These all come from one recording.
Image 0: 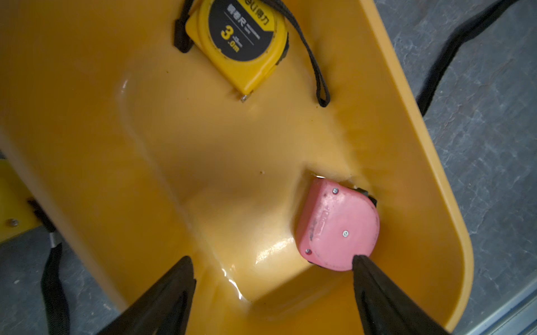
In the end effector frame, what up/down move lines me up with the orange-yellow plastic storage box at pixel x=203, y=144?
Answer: 3.5 cm up
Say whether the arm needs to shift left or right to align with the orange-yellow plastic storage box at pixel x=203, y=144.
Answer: left
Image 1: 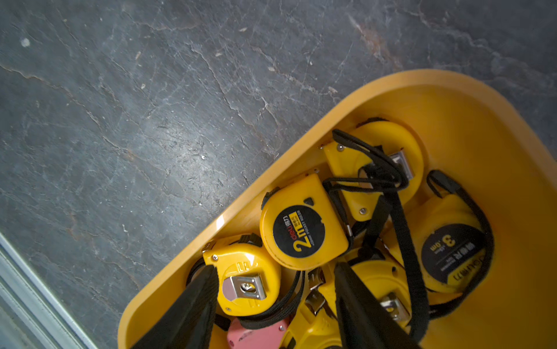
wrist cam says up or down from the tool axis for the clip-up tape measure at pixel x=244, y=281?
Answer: down
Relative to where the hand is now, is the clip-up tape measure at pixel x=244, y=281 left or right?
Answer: left
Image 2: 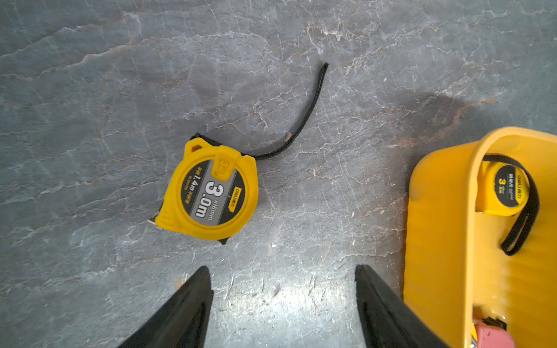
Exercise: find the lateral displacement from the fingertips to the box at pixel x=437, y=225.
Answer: 12.6 cm right
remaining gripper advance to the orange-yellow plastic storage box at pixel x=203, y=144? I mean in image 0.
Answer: around 7.1 cm
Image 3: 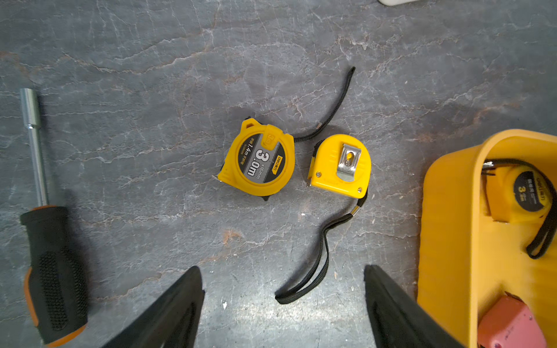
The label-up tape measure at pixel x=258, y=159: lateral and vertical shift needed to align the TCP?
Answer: 1.9 cm left, 2.0 cm up
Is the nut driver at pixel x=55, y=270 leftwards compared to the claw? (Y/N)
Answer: Y
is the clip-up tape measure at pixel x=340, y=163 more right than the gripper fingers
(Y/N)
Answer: Y
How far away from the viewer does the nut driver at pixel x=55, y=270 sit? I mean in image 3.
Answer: around 14.4 cm
